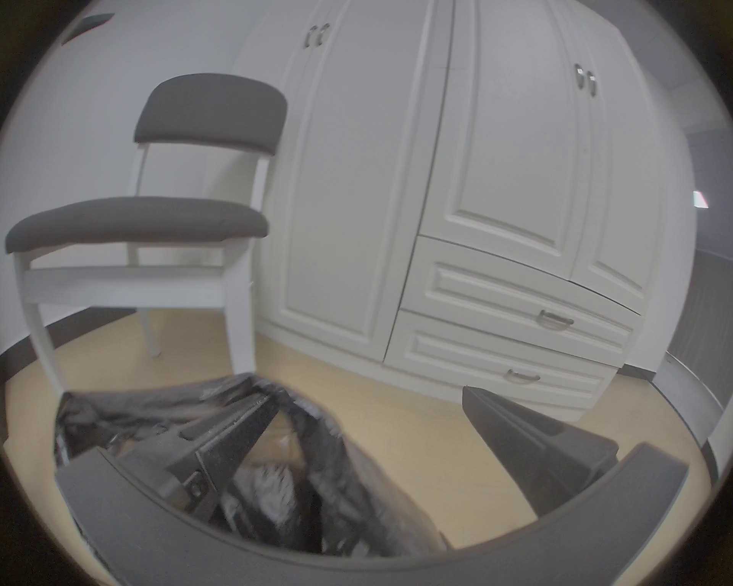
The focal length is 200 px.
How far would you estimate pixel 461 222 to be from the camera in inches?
15.58

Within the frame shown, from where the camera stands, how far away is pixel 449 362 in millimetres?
498

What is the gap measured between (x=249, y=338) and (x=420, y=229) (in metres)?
0.39

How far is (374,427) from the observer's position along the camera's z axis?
1.415 feet

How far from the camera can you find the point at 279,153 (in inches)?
17.94

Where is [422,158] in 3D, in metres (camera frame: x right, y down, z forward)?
(0.124, -0.300, 0.378)

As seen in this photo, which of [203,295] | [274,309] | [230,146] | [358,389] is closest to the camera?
[203,295]

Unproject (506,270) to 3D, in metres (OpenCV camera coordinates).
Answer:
(0.315, -0.053, 0.390)

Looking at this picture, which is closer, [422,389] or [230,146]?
[230,146]

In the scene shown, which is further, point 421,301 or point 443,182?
point 421,301

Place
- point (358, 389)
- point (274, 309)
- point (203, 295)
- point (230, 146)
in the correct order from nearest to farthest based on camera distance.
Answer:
point (203, 295) < point (230, 146) < point (358, 389) < point (274, 309)

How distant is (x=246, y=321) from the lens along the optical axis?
0.18m

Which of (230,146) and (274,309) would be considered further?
(274,309)

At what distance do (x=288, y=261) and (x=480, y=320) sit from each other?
1.751 feet

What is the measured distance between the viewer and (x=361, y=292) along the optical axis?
0.51 metres

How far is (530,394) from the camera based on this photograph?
1.475 ft

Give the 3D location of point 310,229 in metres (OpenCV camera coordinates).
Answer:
(-0.149, -0.170, 0.498)

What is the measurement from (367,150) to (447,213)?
0.23 m

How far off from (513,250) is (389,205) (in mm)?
300

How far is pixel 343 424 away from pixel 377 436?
0.283 ft

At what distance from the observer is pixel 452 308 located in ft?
1.48

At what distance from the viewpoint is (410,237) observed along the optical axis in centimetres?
43.5

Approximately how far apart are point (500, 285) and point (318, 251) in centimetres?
45.5
